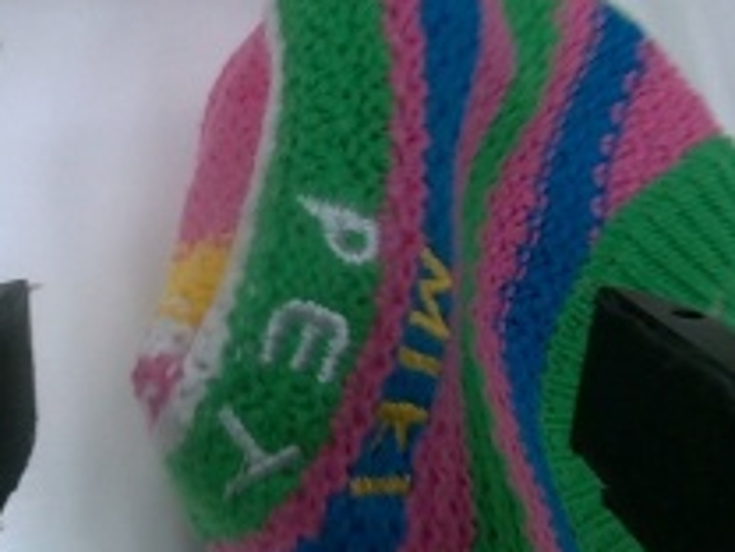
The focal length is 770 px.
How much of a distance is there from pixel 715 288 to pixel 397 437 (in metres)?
0.086

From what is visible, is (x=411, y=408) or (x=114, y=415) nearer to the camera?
(x=411, y=408)

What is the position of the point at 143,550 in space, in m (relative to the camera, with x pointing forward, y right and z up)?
(0.143, -0.044, -0.054)

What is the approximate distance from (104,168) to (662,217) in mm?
109

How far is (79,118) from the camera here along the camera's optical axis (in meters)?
0.154

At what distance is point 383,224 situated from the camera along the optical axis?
90 mm

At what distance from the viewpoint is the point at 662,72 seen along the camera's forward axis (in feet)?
0.526

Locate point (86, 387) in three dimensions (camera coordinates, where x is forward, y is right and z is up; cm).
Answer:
(14.6, -5.6, -2.2)

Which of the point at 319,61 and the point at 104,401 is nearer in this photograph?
the point at 319,61

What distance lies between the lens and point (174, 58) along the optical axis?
0.529ft

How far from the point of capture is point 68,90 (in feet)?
0.507

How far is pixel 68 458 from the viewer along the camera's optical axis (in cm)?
14.3

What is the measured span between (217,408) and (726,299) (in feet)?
0.363

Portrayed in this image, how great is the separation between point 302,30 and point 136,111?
0.075 metres

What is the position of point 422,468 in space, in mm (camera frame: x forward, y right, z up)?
(100, 6, -25)

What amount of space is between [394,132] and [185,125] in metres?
0.079

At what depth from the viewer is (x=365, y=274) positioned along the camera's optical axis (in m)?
0.088

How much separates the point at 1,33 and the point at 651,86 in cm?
13.1

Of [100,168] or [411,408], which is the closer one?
[411,408]

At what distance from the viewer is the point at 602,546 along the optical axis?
0.148 m

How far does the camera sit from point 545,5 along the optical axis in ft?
0.482
